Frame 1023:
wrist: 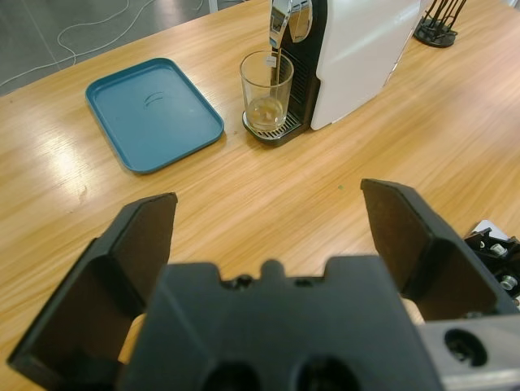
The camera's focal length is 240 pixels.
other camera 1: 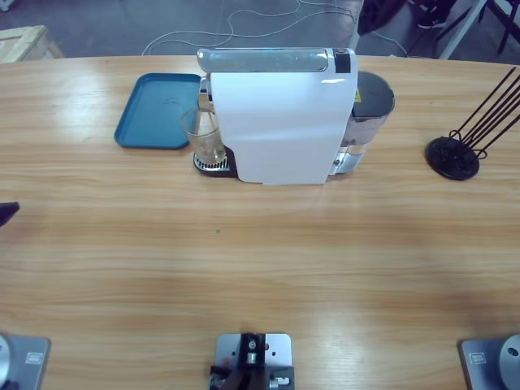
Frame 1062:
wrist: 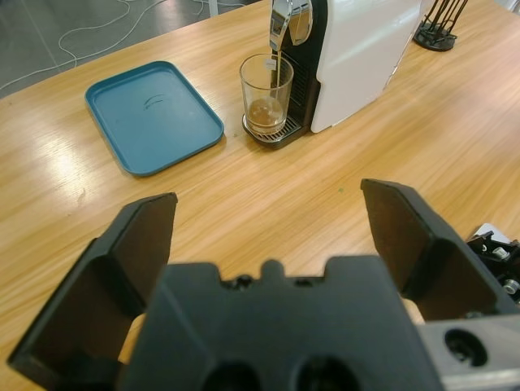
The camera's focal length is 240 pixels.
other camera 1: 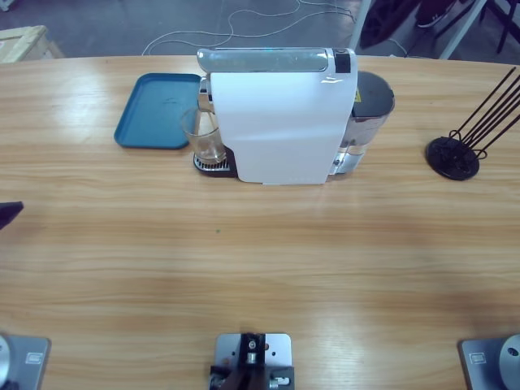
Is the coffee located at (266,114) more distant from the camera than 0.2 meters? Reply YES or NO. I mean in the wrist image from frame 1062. YES
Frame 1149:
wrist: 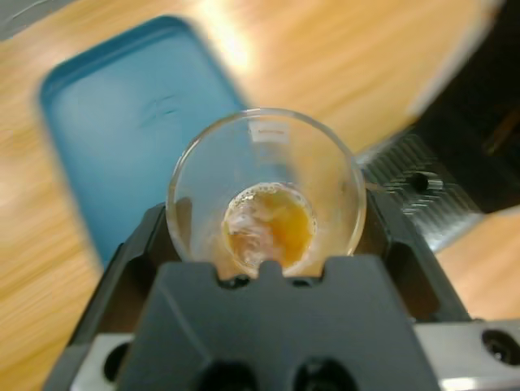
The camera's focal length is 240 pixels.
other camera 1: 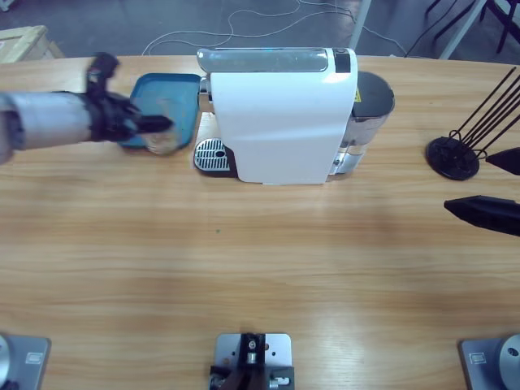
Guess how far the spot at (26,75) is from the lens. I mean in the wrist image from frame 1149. 0.233 meters
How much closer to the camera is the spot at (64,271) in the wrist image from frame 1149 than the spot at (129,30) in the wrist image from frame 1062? 1.582 meters
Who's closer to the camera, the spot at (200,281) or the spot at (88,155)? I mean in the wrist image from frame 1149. the spot at (200,281)
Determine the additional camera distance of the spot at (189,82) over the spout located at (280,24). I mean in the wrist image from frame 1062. 0.171 meters
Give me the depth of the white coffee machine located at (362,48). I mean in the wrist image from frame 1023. 0.315 meters
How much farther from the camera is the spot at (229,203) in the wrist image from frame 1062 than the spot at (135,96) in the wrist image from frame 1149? 0.131 meters
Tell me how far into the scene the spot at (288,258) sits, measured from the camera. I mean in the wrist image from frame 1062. 0.319 meters
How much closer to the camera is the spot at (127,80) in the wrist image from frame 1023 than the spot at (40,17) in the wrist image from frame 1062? 1.414 meters
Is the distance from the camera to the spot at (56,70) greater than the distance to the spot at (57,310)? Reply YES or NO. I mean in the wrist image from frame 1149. YES
